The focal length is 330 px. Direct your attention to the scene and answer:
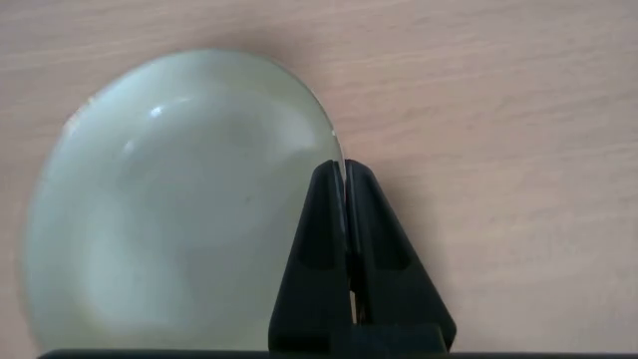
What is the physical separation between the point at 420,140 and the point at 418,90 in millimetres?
33

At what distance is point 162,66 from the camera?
0.173m

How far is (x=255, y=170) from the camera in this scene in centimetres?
16.8

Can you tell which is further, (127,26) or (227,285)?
(127,26)

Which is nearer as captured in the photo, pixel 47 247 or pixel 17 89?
pixel 47 247

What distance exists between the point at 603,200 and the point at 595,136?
34 millimetres

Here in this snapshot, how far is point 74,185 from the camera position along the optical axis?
0.172 metres

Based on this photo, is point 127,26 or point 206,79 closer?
point 206,79

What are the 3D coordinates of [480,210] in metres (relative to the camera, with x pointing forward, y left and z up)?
(0.155, -0.076, -0.014)

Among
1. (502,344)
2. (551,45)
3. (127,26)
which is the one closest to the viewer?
(502,344)

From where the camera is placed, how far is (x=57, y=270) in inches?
6.32

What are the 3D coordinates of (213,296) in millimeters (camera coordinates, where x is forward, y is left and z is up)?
(158, 51, -55)

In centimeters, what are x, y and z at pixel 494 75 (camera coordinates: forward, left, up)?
(18.3, -9.8, 5.9)

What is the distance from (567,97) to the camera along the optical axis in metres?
0.171

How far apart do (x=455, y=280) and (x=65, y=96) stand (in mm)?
281

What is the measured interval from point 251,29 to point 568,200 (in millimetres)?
215

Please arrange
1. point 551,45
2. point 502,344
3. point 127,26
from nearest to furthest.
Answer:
point 502,344, point 551,45, point 127,26

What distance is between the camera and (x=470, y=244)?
15.0 centimetres

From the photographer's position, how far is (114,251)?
0.550ft

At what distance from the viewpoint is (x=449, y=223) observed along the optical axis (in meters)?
0.155

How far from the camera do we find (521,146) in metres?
0.164

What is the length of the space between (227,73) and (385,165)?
0.310ft
